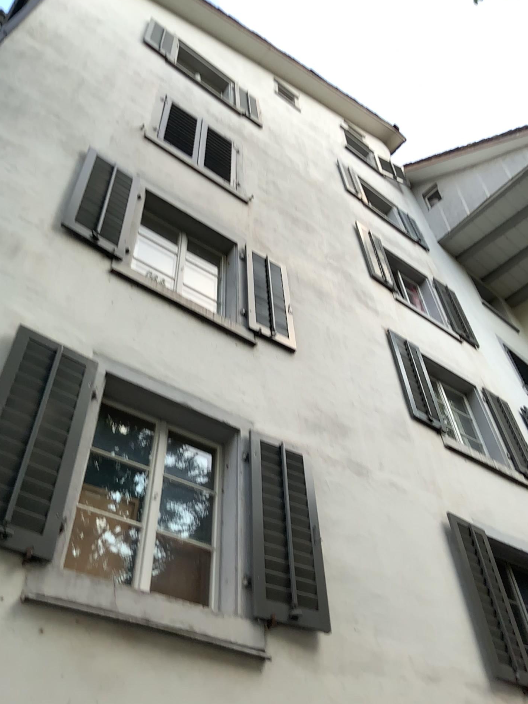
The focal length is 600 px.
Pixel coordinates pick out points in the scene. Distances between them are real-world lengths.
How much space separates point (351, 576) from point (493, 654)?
143cm

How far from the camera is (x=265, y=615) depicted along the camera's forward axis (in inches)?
138

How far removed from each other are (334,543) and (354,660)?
2.59 ft

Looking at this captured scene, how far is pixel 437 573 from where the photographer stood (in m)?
4.86

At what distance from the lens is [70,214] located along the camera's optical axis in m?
4.73

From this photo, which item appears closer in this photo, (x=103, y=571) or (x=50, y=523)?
(x=50, y=523)

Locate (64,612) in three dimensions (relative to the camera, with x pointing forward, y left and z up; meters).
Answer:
(2.85, 0.95, -1.24)

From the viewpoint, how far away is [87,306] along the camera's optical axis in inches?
166

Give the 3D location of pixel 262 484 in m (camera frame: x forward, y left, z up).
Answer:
(4.16, 0.01, -0.93)

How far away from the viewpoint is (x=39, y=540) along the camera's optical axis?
9.64 ft

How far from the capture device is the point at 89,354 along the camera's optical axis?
394cm

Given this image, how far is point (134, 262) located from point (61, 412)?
1.84 meters

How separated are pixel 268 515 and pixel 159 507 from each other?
738mm

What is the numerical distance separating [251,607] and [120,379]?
168 cm

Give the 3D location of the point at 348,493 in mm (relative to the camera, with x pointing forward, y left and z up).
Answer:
(4748, -675, -1127)

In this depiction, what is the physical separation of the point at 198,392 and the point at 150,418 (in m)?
0.40

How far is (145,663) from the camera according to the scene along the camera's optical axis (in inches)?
115

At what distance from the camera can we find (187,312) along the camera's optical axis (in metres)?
5.00

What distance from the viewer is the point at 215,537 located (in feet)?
12.7
